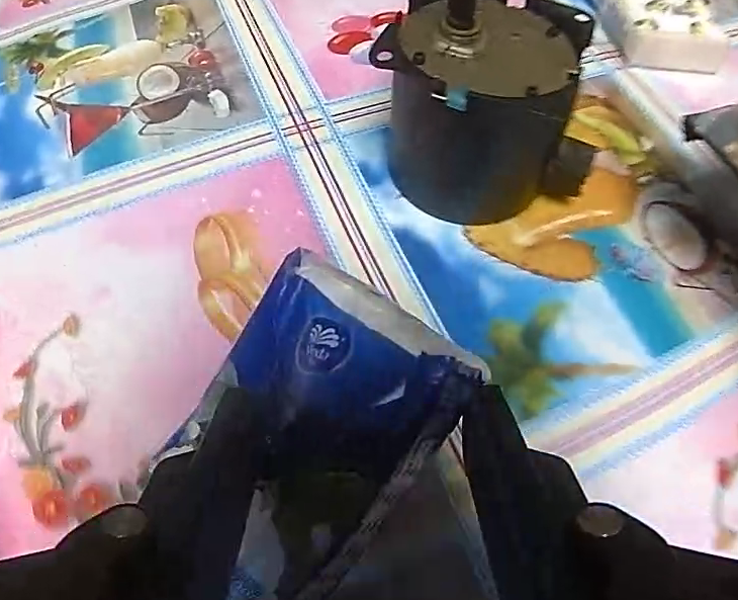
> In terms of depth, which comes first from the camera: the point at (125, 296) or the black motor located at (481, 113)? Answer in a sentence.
The nearer to the camera, of the point at (125, 296) and the black motor located at (481, 113), is the black motor located at (481, 113).
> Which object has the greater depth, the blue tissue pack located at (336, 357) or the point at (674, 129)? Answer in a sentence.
Seen from the camera, of the blue tissue pack located at (336, 357) and the point at (674, 129) the further one is the point at (674, 129).
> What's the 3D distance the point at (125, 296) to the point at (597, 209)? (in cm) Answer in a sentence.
From the point at (125, 296) to the point at (597, 209) it is 16.5 cm.
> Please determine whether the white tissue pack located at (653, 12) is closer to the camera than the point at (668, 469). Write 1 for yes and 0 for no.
0
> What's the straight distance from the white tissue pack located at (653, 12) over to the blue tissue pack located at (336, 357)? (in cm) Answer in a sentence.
A string stretched from the white tissue pack located at (653, 12) to the blue tissue pack located at (336, 357) would measure 23.6 cm.
